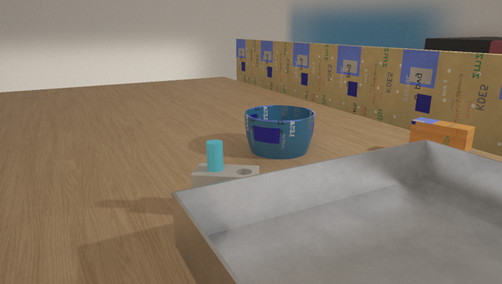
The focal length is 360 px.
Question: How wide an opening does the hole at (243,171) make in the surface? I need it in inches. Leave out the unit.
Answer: 0.7

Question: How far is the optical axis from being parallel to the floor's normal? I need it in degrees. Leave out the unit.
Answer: 72

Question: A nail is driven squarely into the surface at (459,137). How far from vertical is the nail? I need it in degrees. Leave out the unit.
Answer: 90

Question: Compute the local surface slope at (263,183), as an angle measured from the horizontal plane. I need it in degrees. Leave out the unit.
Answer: 90

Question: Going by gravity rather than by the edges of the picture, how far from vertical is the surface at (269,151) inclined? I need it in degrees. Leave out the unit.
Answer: 15

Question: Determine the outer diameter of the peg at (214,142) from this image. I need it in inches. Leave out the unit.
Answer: 0.7

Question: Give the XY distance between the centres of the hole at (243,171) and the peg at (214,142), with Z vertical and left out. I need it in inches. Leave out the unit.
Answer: 1.3

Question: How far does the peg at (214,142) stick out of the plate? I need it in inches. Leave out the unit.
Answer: 1.2

